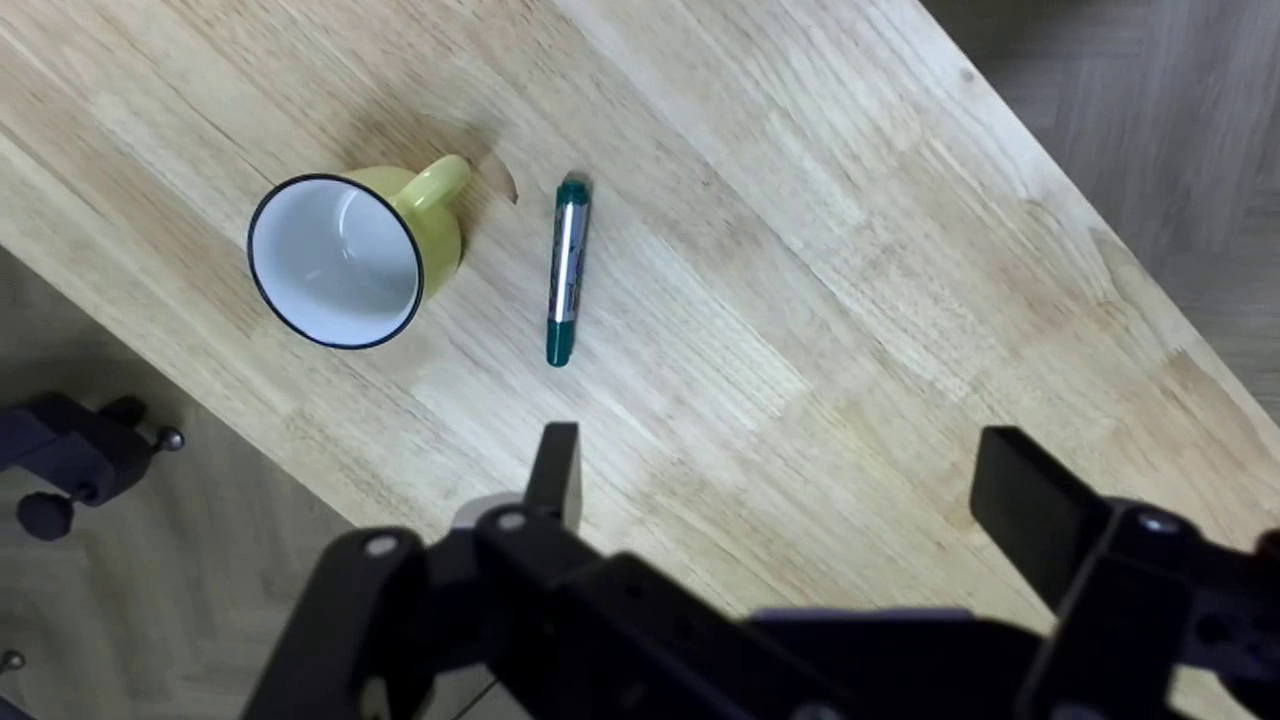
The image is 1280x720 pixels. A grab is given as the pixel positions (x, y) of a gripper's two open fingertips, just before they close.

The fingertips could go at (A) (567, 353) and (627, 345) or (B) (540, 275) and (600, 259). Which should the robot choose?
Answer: B

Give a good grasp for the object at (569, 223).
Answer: [[539, 270], [599, 279]]

